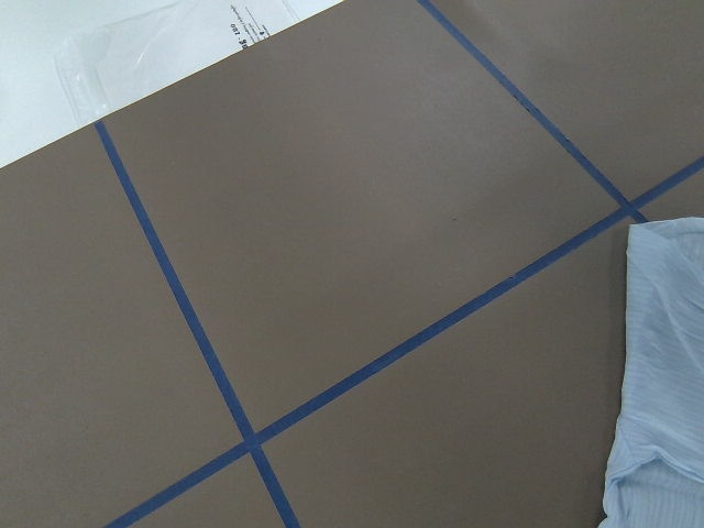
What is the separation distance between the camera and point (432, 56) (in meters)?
0.576

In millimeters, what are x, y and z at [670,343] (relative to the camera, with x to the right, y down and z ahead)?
(266, 64, 427)

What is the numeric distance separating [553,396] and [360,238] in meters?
0.218

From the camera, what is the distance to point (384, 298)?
46.2 cm

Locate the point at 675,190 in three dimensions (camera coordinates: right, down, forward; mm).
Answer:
(308, -73, 485)

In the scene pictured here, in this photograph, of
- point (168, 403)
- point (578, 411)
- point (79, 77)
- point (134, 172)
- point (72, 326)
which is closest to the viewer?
point (578, 411)

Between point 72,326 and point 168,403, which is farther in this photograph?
point 72,326

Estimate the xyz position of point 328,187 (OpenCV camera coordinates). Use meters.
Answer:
(-0.024, -0.080, 0.516)

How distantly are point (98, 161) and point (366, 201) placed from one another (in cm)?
29.6

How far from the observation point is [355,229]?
1.620 feet

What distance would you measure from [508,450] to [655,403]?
0.410ft

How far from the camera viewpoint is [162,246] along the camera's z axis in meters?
0.502

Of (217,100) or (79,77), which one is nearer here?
(217,100)

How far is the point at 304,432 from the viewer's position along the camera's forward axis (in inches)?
16.55

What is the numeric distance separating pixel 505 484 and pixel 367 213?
26.5 cm

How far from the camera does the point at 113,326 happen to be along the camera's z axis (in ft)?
1.547

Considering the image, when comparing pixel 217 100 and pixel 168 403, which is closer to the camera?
pixel 168 403

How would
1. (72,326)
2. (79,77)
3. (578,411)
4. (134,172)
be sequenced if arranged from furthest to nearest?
(79,77)
(134,172)
(72,326)
(578,411)

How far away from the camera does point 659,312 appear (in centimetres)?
43.7

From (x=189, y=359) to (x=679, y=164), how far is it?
1.637ft

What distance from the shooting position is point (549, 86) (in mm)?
547

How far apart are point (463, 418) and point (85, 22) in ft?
2.624

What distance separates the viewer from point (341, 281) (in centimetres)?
47.3
